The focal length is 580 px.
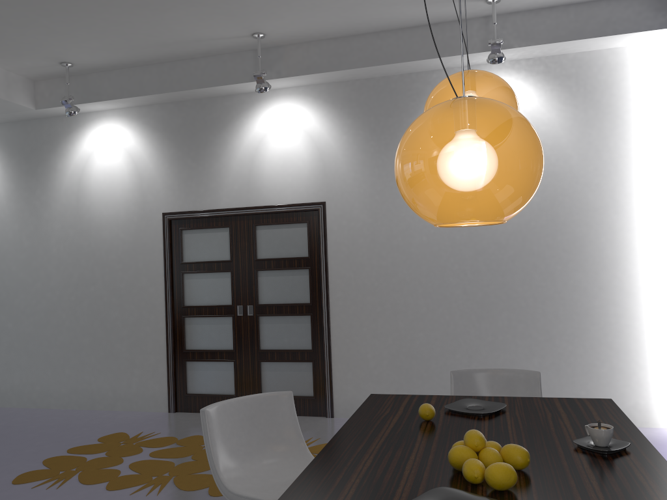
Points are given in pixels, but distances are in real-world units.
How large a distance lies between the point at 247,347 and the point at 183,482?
1.92 meters

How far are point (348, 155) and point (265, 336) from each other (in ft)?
6.39

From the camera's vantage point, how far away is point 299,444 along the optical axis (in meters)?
2.89

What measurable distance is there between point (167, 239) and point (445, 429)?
4363mm

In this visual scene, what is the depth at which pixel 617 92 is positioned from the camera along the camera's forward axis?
489cm

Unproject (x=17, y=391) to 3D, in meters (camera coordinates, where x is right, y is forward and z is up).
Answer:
(-3.51, 6.43, -1.58)

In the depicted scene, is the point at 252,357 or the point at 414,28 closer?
the point at 414,28

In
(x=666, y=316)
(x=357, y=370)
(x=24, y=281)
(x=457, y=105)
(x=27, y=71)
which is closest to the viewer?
(x=457, y=105)

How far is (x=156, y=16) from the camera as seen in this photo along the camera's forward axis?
4648 mm

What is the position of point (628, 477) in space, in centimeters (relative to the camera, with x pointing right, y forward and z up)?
(87, 170, -67)

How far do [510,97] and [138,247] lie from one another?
190 inches

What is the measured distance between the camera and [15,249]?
21.2ft

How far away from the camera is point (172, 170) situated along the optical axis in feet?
19.6

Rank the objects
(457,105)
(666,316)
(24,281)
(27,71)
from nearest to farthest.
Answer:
(457,105) → (666,316) → (27,71) → (24,281)

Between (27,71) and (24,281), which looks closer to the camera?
(27,71)

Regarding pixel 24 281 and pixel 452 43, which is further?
pixel 24 281

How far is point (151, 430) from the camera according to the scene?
17.4ft

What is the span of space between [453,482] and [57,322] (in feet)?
18.7

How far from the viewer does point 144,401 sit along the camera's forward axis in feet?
19.7

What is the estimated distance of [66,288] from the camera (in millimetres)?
6287

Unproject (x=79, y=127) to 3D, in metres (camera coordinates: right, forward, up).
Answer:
(-2.76, 6.28, 1.33)

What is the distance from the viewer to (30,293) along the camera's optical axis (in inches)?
252

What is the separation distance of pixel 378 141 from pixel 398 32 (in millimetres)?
972
